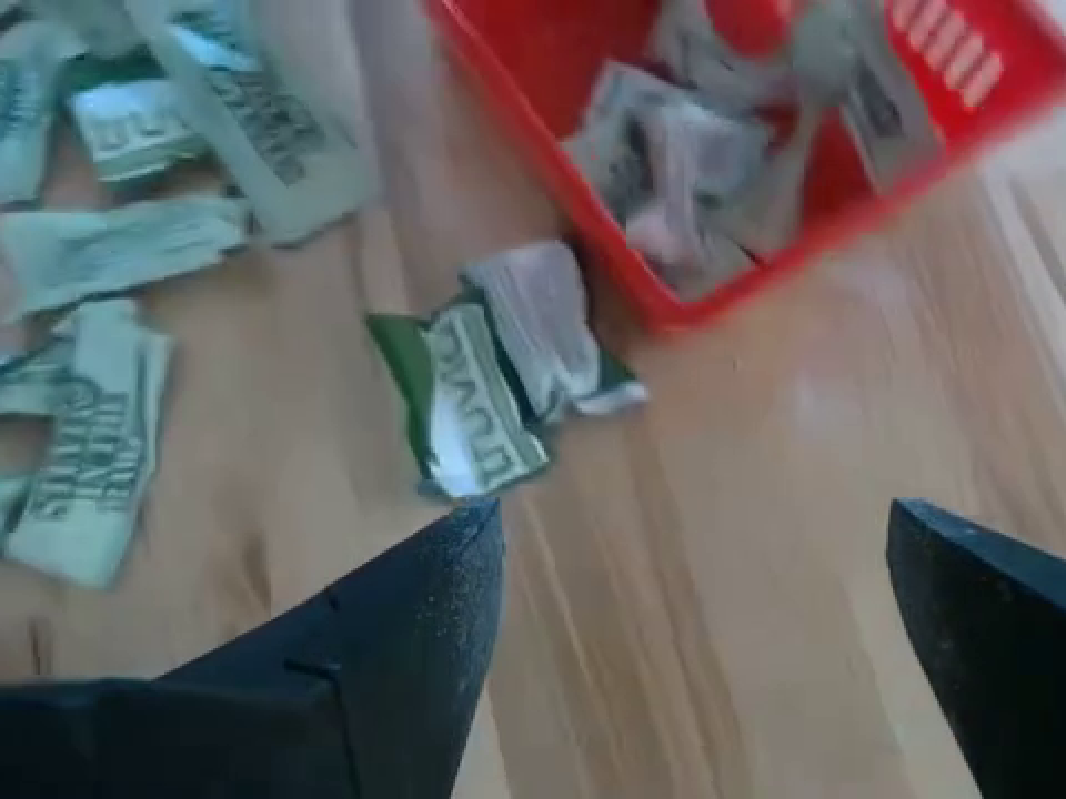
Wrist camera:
To centre the packet at pixel (125, 107) by trimming the frame, which side should I trim, right or left? Answer: right
To drag the packet at pixel (125, 107) toward the centre of the photo, which way should it be pulled, right or left? Answer: right
